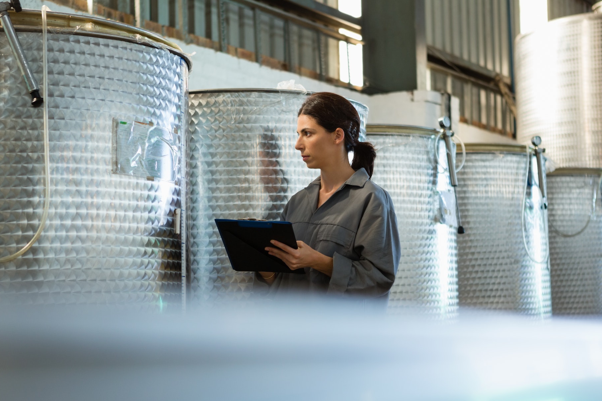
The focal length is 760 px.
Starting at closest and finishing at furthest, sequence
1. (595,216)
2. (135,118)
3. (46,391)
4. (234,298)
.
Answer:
(46,391) < (135,118) < (234,298) < (595,216)

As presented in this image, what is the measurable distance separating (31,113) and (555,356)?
68.5 inches

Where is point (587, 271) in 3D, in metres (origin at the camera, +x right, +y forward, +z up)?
(2.28, 6.05, -0.56)

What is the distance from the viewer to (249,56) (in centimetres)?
748

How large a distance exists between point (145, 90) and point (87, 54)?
0.23 metres

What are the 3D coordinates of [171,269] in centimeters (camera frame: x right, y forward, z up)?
(-44, 257, -23)

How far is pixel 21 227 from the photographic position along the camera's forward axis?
2221mm

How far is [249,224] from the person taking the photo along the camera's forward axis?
2227 mm

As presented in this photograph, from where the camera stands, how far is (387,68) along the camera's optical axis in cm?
832

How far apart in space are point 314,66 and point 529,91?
228 cm

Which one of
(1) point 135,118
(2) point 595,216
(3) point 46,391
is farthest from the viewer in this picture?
(2) point 595,216

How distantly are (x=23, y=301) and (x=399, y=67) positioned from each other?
21.4 ft

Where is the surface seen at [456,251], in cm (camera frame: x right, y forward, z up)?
(88, 429, -29)

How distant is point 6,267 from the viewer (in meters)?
2.21

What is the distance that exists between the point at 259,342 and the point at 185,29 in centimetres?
448

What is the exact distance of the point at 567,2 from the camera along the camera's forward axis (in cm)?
1304

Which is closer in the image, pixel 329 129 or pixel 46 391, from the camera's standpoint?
pixel 46 391

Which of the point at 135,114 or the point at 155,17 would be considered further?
the point at 155,17

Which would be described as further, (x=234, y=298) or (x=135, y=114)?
(x=234, y=298)

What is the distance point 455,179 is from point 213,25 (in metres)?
3.71

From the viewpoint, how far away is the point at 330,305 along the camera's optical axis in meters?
2.30

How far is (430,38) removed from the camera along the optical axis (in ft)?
33.4

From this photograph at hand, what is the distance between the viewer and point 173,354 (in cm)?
233
